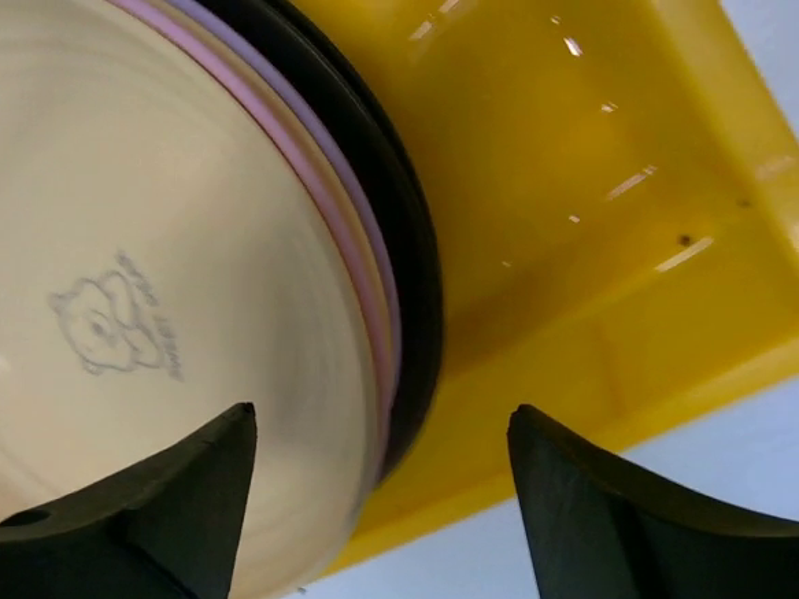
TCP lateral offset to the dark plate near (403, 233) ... Right: 0.6 centimetres
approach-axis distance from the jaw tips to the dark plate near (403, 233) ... 3.8 centimetres
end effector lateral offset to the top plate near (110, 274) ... Left: 8.1 centimetres
